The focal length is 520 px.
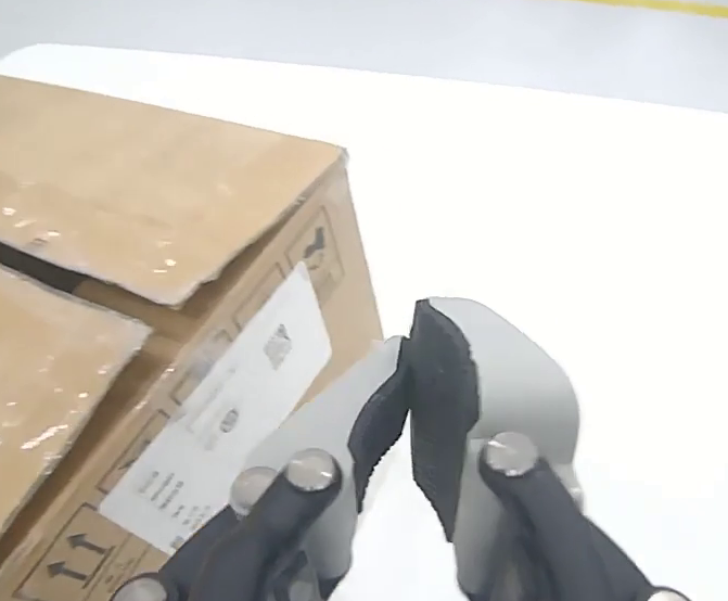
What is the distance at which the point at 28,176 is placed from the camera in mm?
260

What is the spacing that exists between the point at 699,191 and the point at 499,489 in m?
0.452

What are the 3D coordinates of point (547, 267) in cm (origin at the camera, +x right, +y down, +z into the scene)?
(13.8, -2.3, 39.9)

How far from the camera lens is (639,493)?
0.282m

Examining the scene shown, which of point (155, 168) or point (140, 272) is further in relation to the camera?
point (155, 168)

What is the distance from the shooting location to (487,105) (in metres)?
0.542

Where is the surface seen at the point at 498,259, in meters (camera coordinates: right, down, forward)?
(0.102, -0.029, 0.411)

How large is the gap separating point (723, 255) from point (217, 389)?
1.251 ft

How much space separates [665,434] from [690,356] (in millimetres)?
65

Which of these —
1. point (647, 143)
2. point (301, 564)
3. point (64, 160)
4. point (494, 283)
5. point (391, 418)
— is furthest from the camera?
point (647, 143)

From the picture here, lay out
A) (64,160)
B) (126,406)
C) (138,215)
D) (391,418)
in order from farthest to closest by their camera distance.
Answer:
(64,160), (138,215), (126,406), (391,418)

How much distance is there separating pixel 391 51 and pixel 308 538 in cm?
203.8

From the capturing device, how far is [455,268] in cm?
41.3

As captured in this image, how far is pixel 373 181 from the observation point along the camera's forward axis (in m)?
0.493

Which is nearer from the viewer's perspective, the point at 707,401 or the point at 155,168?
the point at 155,168

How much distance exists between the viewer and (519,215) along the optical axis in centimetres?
43.9

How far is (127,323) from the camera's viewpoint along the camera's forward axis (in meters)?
0.188

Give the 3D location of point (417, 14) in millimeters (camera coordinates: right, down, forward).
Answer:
(186, -1083, 2050)

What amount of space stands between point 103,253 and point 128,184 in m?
0.047

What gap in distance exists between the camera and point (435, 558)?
0.281 meters

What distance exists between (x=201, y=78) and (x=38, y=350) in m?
0.545

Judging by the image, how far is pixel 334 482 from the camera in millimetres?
83

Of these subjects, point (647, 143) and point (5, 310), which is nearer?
point (5, 310)
